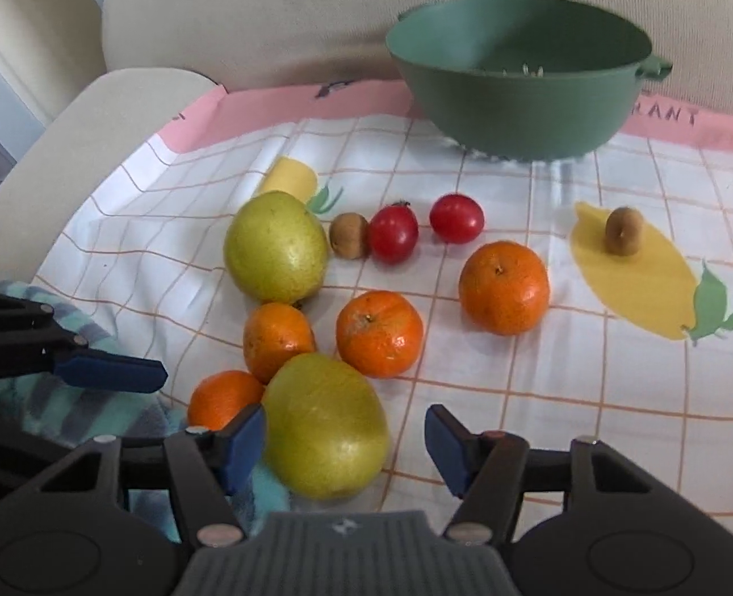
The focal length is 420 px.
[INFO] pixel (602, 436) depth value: 17.4 cm
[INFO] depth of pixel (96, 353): 16.4 cm
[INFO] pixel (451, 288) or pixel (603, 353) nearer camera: pixel (603, 353)
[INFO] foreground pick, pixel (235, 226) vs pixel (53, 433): pixel (53, 433)
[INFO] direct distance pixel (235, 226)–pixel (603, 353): 21.6 cm
